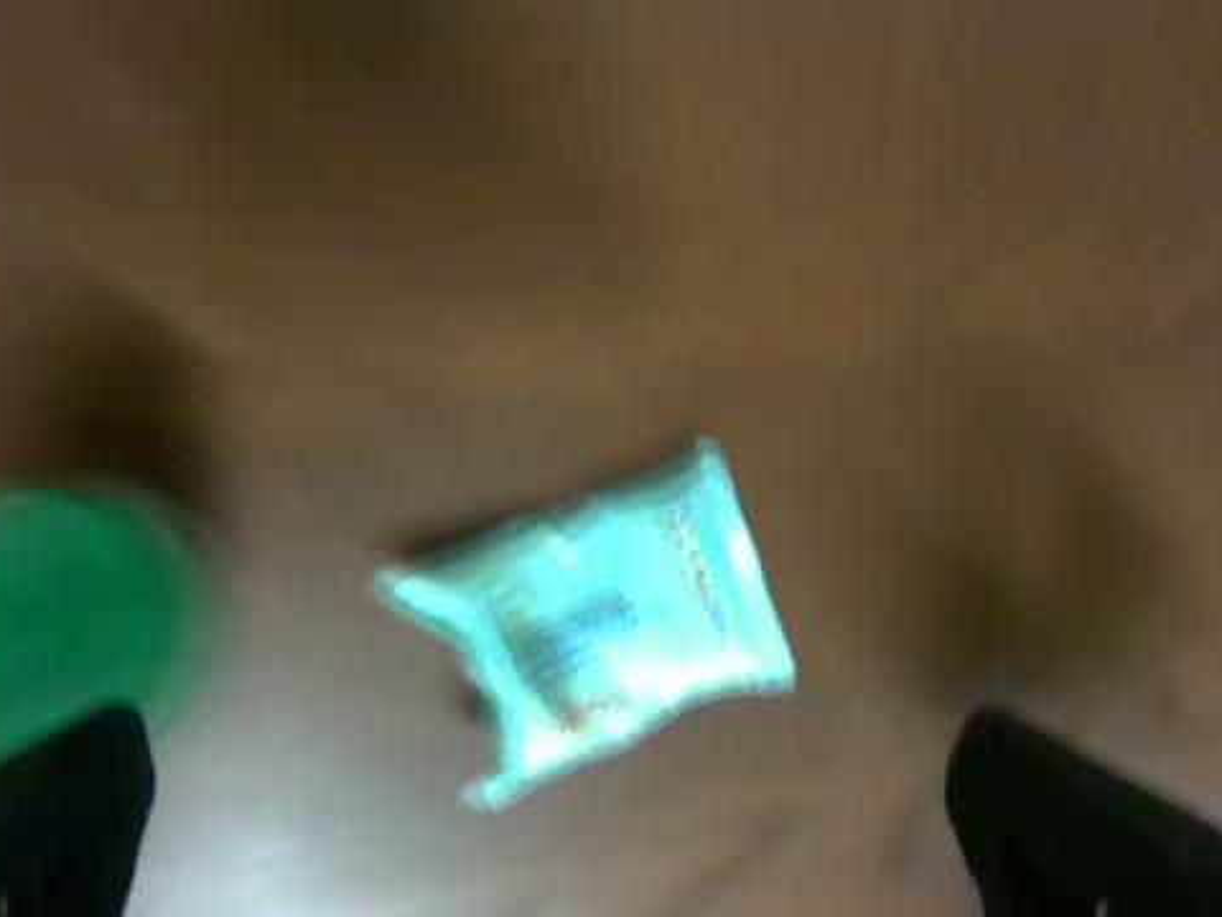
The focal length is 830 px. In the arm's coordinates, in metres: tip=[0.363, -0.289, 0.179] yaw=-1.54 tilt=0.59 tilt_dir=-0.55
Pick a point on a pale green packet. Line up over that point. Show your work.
Pale green packet: at (602, 610)
Spot straight below the gripper: (339, 575)
Offset right in the image ≈ 0.090 m
Offset up in the image ≈ -0.013 m
Image right, in the arm's axes = (cos(yaw), sin(yaw)) = (cos(-1.54), sin(-1.54)) = (0.031, -1.000)
Image up, in the arm's axes = (-sin(yaw), cos(yaw)) = (1.000, 0.031)
Move = offset right · image right + offset up · image up = 0.090 · (0.031, -1.000) + (-0.013) · (1.000, 0.031) = (-0.010, -0.090) m
Goal = tip + move = (0.363, -0.289) + (-0.010, -0.090) = (0.353, -0.379) m
Distance to move = √((-0.010)² + (-0.090)²) = 0.091 m
Lined up already (within 0.02 m)? 0.091 ≥ 0.02, so no
